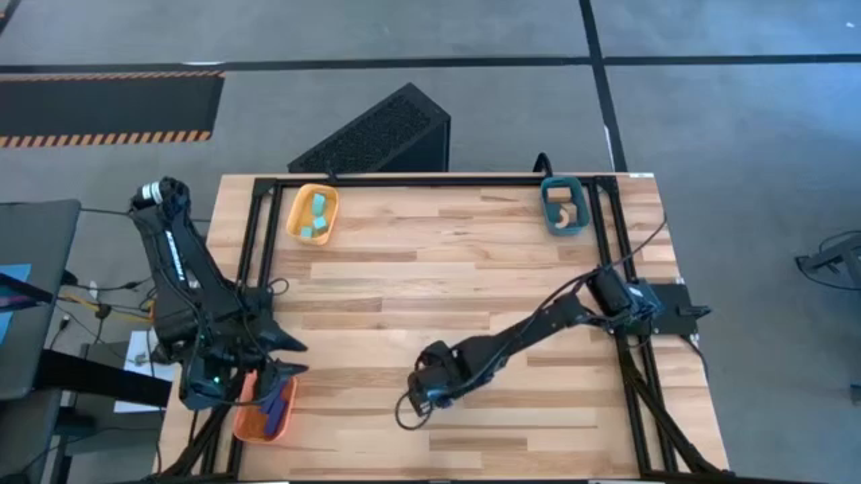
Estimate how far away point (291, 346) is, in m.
0.83
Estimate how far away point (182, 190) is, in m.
0.78
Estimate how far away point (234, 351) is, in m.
0.73
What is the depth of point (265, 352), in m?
0.77
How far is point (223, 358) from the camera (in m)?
0.73
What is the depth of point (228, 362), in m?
0.74
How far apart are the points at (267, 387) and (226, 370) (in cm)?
10.0
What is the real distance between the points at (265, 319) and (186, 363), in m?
0.14
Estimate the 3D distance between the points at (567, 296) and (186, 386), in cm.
59.9
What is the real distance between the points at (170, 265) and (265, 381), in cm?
24.5
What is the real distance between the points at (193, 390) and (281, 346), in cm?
19.2
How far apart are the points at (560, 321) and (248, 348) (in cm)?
52.5
